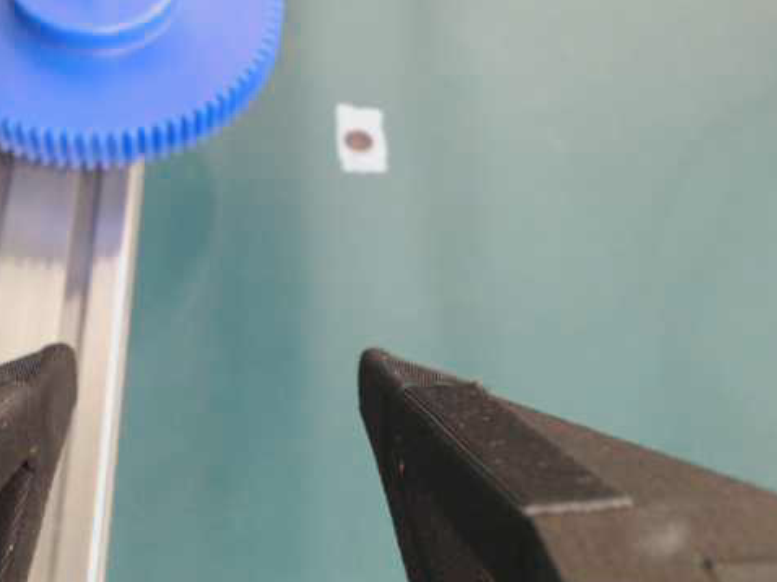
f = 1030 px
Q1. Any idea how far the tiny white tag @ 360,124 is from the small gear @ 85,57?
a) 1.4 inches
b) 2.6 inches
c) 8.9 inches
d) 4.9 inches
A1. d

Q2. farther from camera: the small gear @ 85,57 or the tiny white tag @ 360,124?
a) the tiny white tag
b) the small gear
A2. a

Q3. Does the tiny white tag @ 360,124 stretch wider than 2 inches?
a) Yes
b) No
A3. b

